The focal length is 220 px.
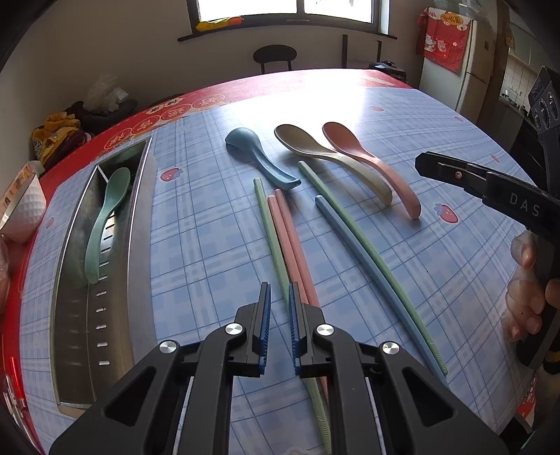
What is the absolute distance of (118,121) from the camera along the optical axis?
684mm

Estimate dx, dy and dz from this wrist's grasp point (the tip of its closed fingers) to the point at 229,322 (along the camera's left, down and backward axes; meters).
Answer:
(0.031, 0.023, 0.003)

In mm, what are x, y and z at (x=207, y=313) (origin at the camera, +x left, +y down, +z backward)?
(47, 54, -131)

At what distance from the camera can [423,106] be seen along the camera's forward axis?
0.348m

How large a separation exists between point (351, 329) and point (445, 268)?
0.097m

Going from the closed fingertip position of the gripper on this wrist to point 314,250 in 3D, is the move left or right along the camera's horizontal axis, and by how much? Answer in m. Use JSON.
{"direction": "right", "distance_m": 0.027}

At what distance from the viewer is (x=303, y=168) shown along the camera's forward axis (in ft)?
0.664

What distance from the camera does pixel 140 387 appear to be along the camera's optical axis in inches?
1.73

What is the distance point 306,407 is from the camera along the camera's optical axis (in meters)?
0.093

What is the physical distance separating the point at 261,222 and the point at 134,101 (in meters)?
1.137

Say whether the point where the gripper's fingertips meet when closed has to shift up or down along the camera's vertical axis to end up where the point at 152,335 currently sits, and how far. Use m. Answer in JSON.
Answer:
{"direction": "down", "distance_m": 0.034}

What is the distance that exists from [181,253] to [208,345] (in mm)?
110

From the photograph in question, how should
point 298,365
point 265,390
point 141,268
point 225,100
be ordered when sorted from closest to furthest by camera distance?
point 298,365, point 265,390, point 141,268, point 225,100

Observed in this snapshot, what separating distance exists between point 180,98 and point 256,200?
1.479ft

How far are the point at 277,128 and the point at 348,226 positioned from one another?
140 millimetres

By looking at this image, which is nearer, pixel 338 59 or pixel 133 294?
pixel 133 294

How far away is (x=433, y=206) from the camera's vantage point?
0.173 meters

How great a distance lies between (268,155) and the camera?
0.229 meters

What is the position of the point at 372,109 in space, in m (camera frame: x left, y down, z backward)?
(-0.167, -0.218, -0.310)

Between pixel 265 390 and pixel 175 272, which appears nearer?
pixel 265 390

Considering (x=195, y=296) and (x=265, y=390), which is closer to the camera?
(x=265, y=390)

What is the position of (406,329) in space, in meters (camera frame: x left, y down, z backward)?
(-0.085, 0.064, -0.114)

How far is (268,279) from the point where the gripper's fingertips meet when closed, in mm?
15

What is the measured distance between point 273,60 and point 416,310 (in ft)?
4.282

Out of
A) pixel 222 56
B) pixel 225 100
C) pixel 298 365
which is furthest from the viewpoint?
pixel 222 56

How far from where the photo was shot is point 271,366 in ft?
0.360

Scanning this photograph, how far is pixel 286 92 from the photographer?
36.4cm
